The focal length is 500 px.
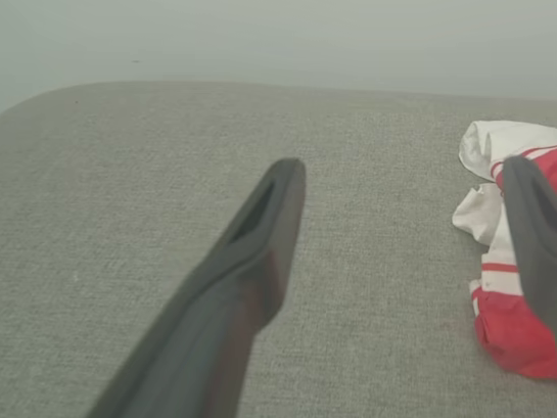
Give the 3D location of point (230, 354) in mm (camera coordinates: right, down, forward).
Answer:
(-6, 19, 75)

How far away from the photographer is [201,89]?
19.89 inches

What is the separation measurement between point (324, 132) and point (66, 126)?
0.21m

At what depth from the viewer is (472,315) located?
0.25 metres

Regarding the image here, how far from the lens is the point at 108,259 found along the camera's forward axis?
1.049 ft

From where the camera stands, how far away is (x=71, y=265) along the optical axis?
321 millimetres

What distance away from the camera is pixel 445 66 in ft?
1.99

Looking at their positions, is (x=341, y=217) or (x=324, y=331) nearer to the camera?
(x=324, y=331)

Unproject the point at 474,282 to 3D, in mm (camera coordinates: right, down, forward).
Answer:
(101, 41, 255)

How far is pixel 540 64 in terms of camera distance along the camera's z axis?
1.868 ft

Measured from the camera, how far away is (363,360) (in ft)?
0.79

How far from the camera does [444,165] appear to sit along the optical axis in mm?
346

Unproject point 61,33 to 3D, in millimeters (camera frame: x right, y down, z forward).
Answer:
(-283, -236, 726)

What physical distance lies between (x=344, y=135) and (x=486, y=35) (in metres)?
0.31

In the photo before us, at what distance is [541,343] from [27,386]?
23.1 cm

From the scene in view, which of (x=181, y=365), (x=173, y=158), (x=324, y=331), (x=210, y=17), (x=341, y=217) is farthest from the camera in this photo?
(x=210, y=17)

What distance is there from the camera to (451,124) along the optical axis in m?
0.39

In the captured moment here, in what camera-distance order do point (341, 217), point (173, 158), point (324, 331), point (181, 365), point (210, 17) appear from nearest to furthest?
1. point (181, 365)
2. point (324, 331)
3. point (341, 217)
4. point (173, 158)
5. point (210, 17)

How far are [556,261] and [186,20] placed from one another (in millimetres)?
664

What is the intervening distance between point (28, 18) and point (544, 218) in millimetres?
785

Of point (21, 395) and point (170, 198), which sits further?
point (170, 198)

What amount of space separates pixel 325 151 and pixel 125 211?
13.6 cm

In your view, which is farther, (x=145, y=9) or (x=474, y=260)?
(x=145, y=9)
